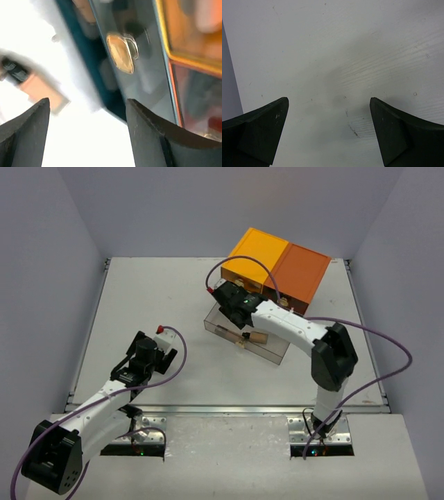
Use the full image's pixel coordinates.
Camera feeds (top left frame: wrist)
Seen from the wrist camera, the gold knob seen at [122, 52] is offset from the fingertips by 0.033 meters right.
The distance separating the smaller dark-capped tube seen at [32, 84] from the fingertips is 0.161 meters.
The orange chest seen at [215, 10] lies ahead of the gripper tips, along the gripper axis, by 0.028 meters.
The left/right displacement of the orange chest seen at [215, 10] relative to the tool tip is 0.078 meters right.
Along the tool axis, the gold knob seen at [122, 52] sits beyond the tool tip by 0.064 meters.
